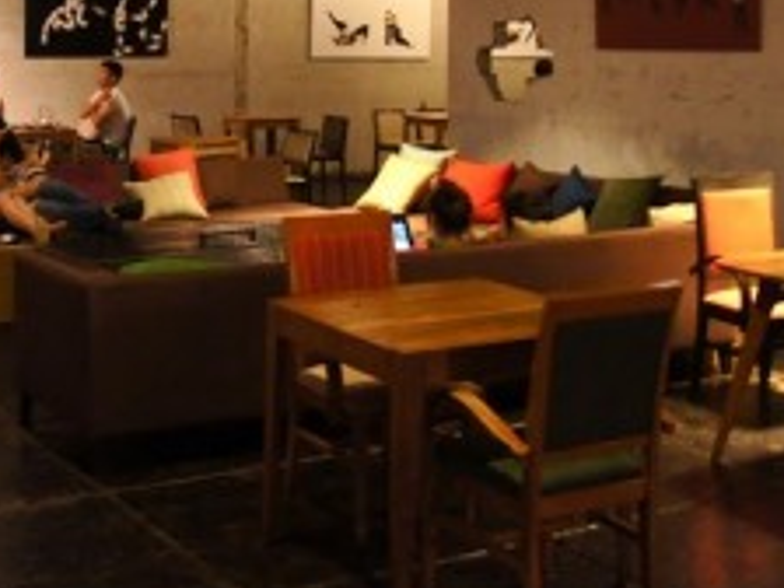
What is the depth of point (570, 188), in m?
8.227
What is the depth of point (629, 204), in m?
7.434
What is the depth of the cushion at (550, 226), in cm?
677.3
